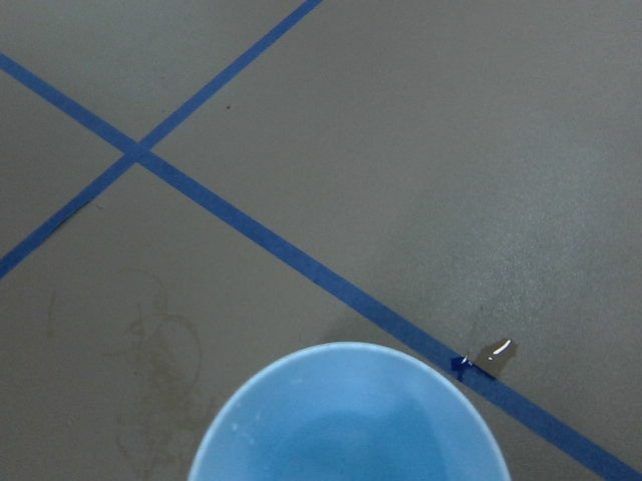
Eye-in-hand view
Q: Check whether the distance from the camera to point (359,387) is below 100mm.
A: Nope
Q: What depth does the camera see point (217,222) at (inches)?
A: Roughly 9.6in
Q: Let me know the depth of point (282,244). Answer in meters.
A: Roughly 0.236m
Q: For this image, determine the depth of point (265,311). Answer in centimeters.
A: Roughly 21.9cm
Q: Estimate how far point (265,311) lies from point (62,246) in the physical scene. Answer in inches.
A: Roughly 4.6in
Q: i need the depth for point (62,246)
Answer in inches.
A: Roughly 9.6in
